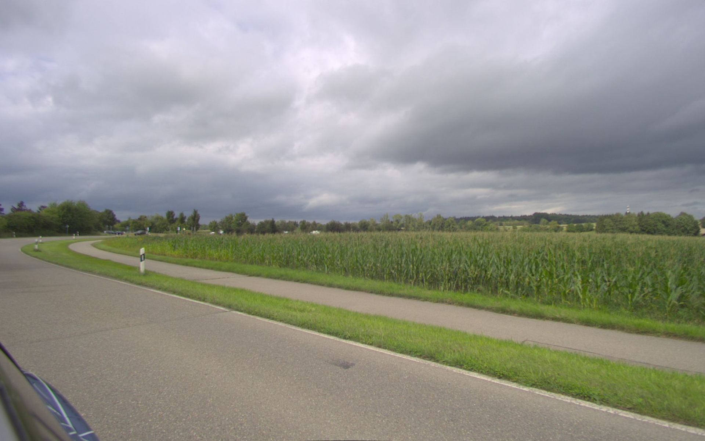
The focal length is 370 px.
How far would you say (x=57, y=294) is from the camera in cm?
909

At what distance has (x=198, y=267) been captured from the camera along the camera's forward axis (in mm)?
20222

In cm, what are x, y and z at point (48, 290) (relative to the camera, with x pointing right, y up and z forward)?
(-791, -185, 971)

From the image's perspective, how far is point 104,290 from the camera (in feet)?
32.7

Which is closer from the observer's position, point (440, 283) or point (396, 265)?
point (396, 265)

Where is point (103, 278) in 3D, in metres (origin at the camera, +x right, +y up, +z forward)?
(-8.73, -2.05, 13.12)

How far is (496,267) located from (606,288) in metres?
3.13

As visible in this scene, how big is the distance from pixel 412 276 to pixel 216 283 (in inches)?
293

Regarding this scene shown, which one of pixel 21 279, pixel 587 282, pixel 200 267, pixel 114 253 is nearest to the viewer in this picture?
pixel 587 282

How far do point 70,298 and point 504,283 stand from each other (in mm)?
11378

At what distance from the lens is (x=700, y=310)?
9615 mm

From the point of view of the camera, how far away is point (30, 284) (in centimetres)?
1106

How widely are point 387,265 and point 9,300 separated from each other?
35.1 ft

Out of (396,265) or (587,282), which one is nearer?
(587,282)

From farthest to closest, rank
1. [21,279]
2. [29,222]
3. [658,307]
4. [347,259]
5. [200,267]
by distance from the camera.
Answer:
1. [29,222]
2. [200,267]
3. [347,259]
4. [21,279]
5. [658,307]

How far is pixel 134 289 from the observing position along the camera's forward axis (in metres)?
10.4

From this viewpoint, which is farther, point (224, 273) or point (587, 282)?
point (224, 273)

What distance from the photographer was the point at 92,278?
43.5 feet

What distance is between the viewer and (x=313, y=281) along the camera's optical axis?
14.1 m

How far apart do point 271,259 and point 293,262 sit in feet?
5.86

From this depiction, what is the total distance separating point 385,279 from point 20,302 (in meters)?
10.9

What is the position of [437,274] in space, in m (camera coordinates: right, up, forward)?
(3.02, -1.78, 12.18)

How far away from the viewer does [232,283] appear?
14.2 metres
